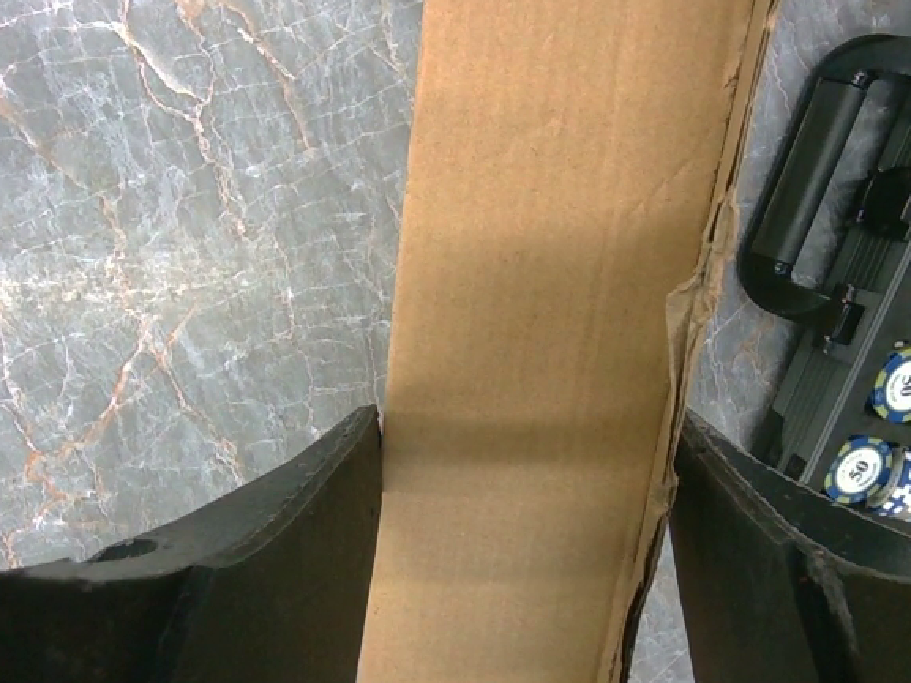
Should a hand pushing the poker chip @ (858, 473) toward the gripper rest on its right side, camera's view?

Yes.

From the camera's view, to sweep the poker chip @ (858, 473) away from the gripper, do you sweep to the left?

No.

